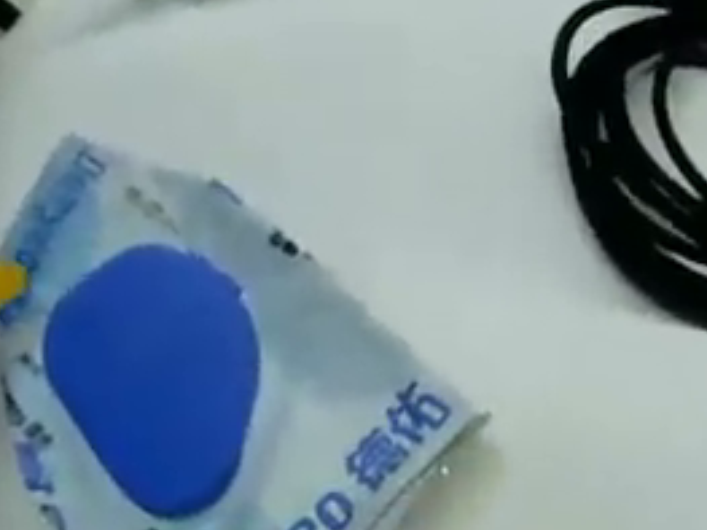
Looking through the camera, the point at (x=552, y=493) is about 12.5 cm away.
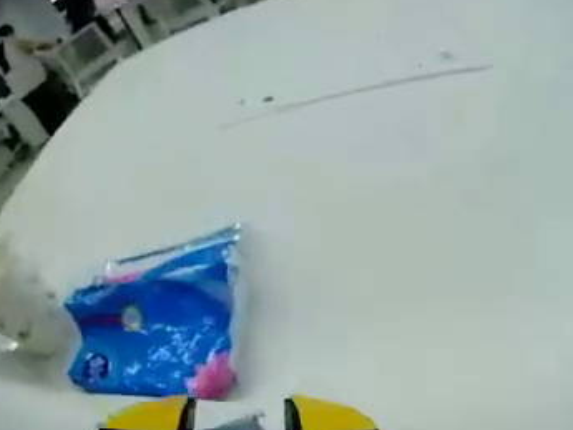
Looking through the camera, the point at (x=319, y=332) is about 17.5 cm away.
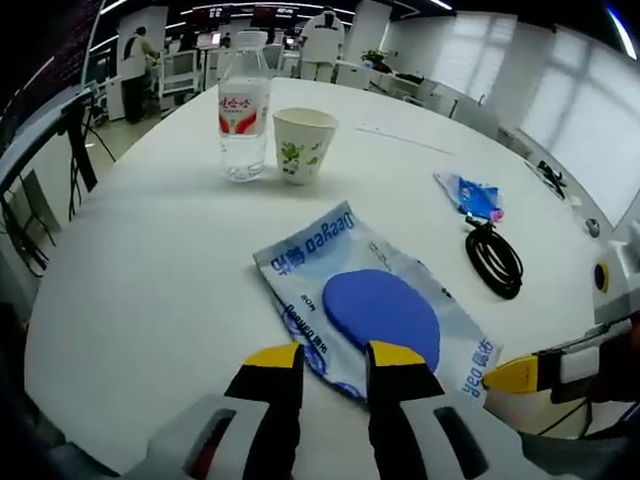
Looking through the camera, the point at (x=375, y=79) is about 270.8 cm away.
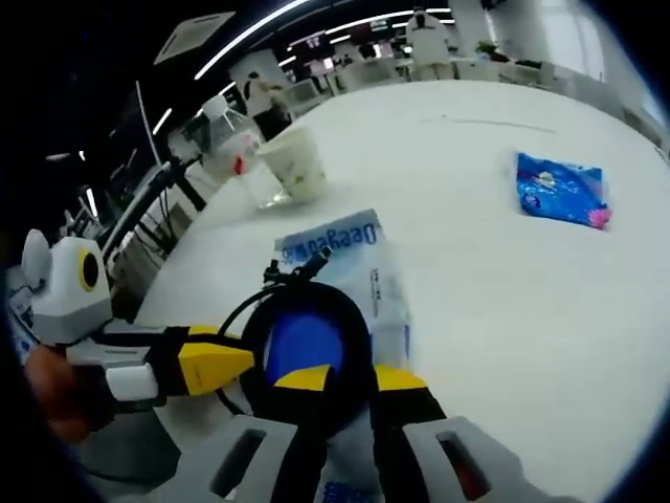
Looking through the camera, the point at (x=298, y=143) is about 20.5 cm away.
